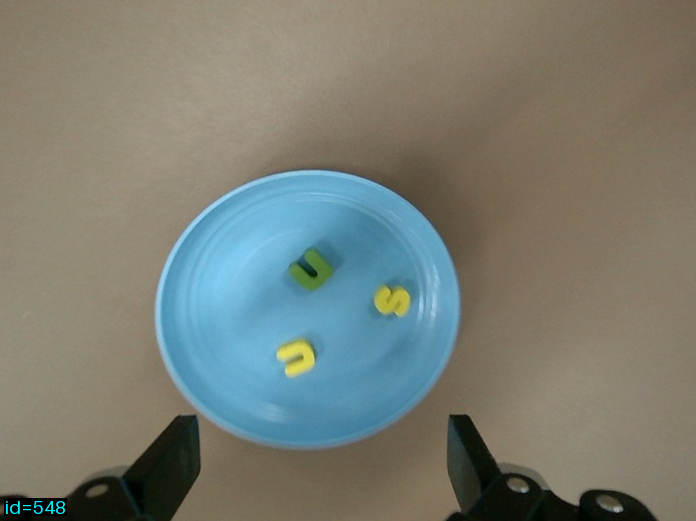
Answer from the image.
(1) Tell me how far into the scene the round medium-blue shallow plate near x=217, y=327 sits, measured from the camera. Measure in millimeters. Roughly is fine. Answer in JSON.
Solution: {"estimate_mm": 289}
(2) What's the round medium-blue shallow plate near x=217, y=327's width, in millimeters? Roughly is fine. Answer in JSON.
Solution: {"estimate_mm": 196}
